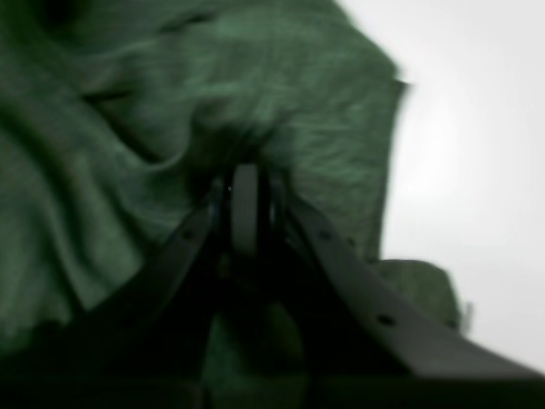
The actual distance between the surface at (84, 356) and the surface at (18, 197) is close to 13.0 centimetres.
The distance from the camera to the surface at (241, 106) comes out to 12.2 centimetres.
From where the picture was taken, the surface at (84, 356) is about 4.8 centimetres away.
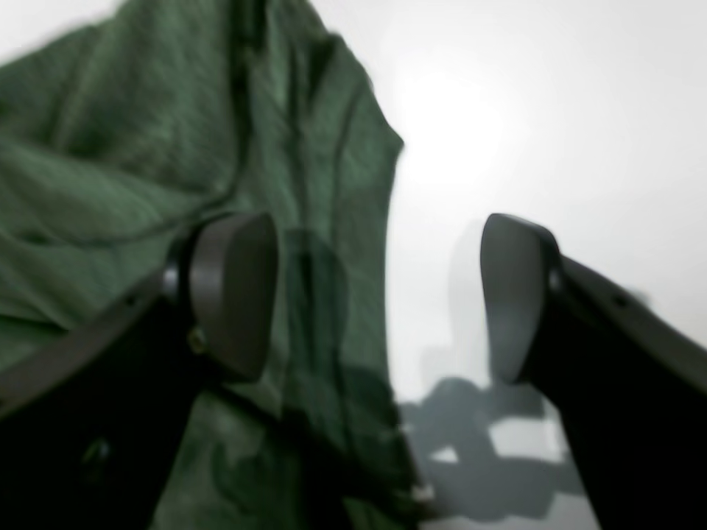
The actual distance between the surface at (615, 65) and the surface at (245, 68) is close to 11.5 centimetres.
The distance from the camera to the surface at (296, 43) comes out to 13.6 centimetres.
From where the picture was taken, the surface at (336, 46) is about 13.4 centimetres away.
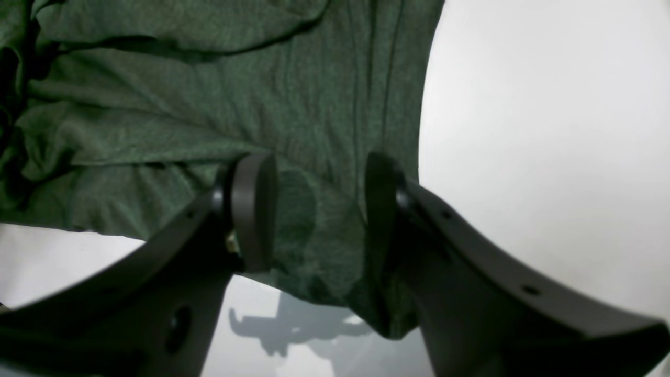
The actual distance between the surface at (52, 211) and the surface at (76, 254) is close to 3.6 centimetres.
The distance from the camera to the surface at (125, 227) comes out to 17.4 centimetres.
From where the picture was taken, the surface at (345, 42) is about 14.6 centimetres away.
